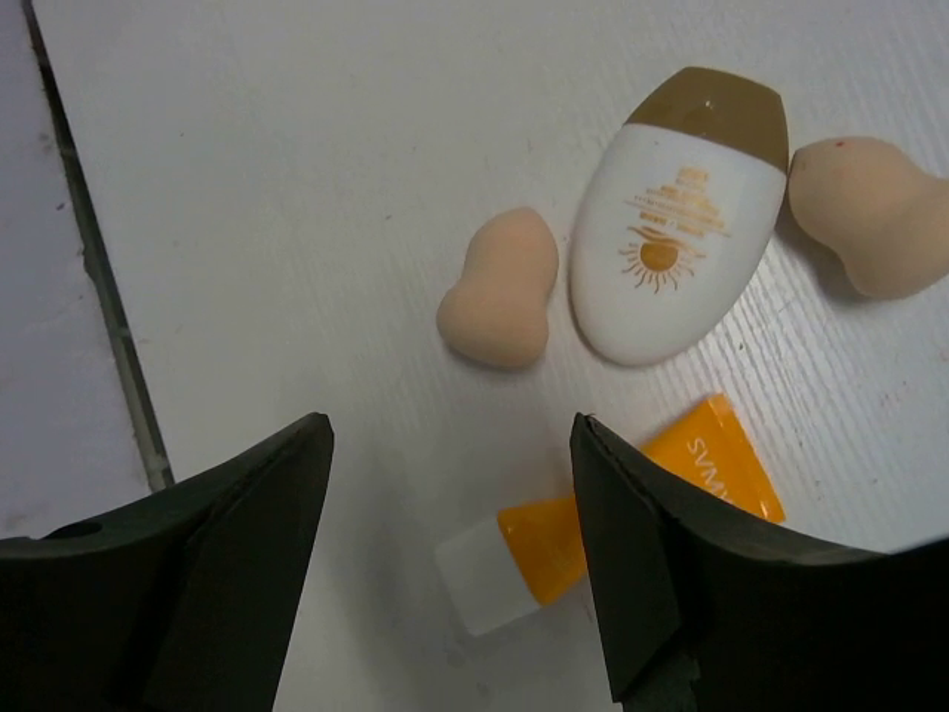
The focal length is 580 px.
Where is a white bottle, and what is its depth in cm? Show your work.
Position in the image: (684, 196)
Edges: (606, 358), (746, 79)
Apparent span = √((746 - 606)² + (358 - 79)²) = 312 px
Real span ≈ 10.1 cm
Distance from the camera = focal length · real span / apparent span = 580 · 10.1 / 312 = 18.8 cm
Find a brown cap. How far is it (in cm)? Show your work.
Position in the image: (719, 107)
Edges: (655, 90), (786, 132)
Apparent span = √((786 - 655)² + (132 - 90)²) = 138 px
Real span ≈ 4.5 cm
Distance from the camera = focal length · real span / apparent span = 580 · 4.5 / 138 = 18.9 cm
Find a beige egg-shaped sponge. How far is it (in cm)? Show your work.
Position in the image: (493, 315)
Edges: (476, 359), (544, 220)
Apparent span = √((544 - 476)² + (359 - 220)²) = 155 px
Real span ≈ 5.4 cm
Distance from the camera = focal length · real span / apparent span = 580 · 5.4 / 155 = 20.2 cm
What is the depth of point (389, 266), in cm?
23.6
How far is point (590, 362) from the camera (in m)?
0.216
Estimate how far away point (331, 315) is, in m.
0.242
